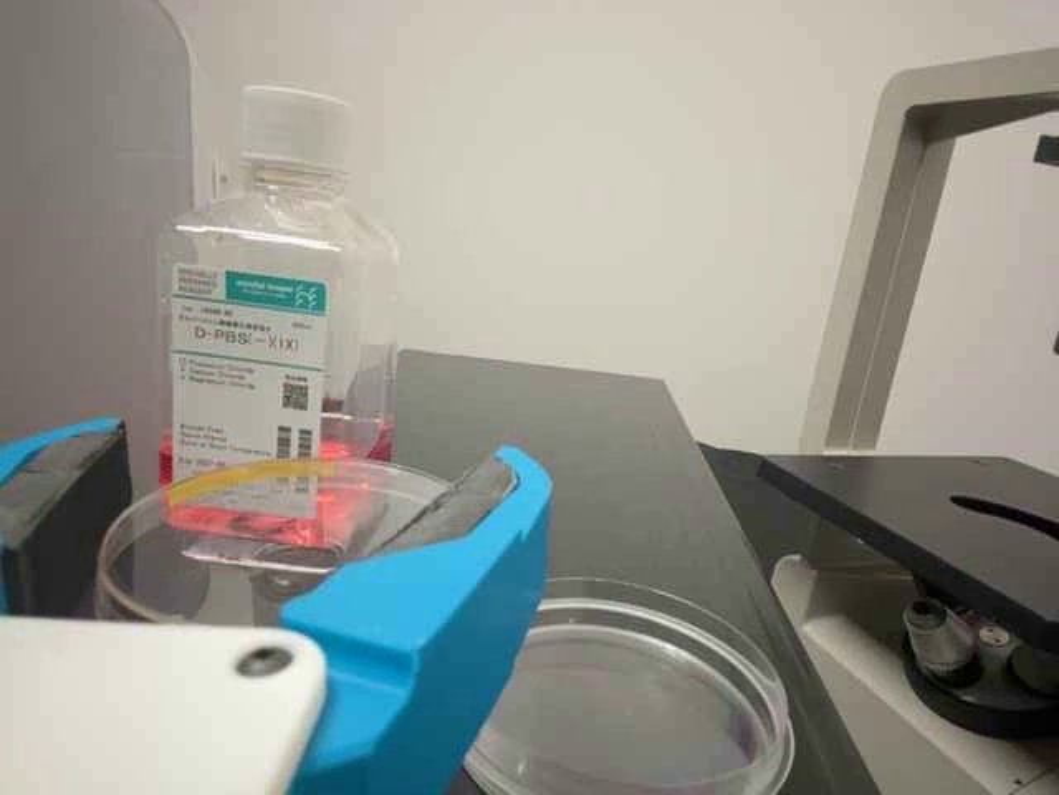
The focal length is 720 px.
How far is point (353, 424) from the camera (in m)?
0.281
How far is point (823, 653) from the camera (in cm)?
38.0
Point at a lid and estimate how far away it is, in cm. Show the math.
Position in the image: (300, 128)
Opposite edges: (291, 163), (301, 90)
Apparent size = sqrt((301 - 291)^2 + (163 - 90)^2) = 74 px
True size: about 2.5 cm
Distance = focal length * true size / apparent size = 720 * 2.5 / 74 = 24.3 cm
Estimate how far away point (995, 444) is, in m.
1.023
